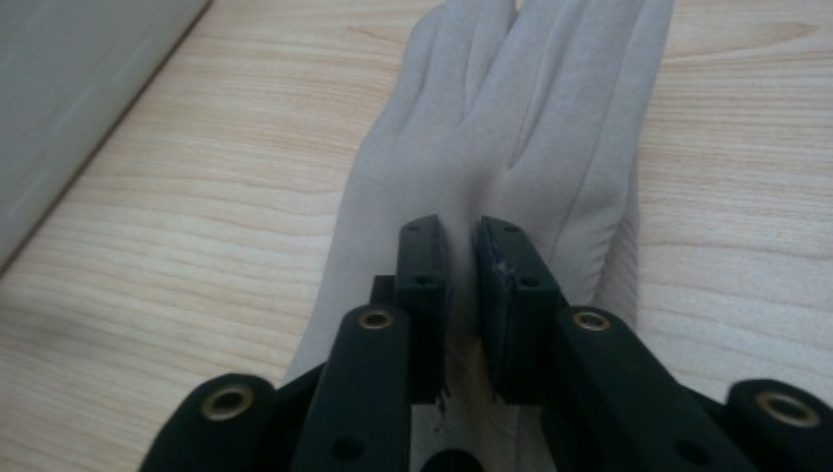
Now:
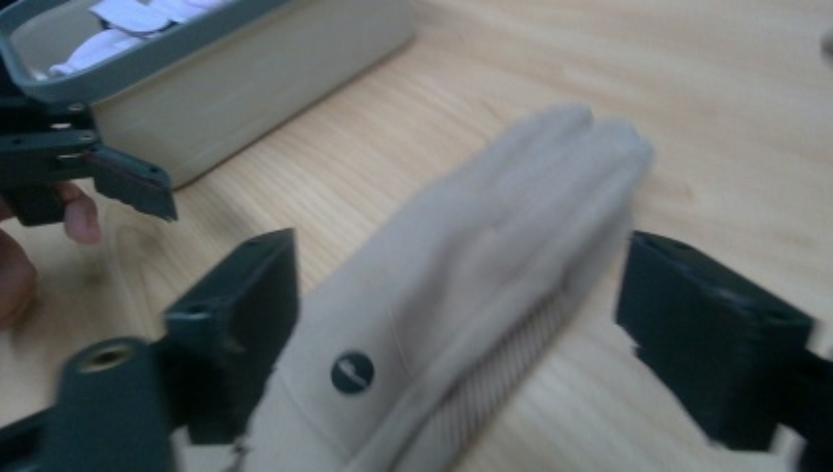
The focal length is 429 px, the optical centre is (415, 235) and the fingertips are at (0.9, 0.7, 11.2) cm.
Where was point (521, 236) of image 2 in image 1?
[554, 160]
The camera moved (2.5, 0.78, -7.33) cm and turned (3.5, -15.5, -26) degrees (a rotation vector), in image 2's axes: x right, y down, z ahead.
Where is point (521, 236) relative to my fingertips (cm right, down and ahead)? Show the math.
Match in image 1: (554, 160)
Lens distortion: small
Corrected for the turn = (554, 160) rotated by (-3.5, 15.5, 26) degrees = (710, 284)
Shift in x = 710 − 521 = 189 px
Pixels from centre = 710 − 415 = 295 px
Depth = (focal length × move right − pixels from centre × move ahead) ÷ shift = (429 × 2.5 − 295 × (-7.33)) ÷ 189 = (1072.5 − (-2162.35)) ÷ 189 = 3234.85 ÷ 189 = 17.1 cm
Right of the camera = (x − centre x) × depth ÷ focal length = (521 − 415) × 17.1 ÷ 429 = 4.2 cm
Down from the camera = (y − centre y) × depth ÷ focal length = (236 − 235) × 17.1 ÷ 429 = 0.0 cm
From the fingertips = (right, down, depth) − fingertips = (4.2, 0.0, 17.1) − (0.9, 0.7, 11.2) = (3.3, -0.7, 5.9) cm
If I closed now, would that point be between the fingertips? no
